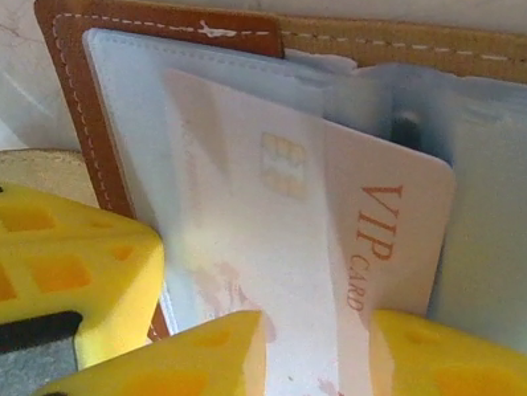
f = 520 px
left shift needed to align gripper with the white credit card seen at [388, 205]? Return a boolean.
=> false
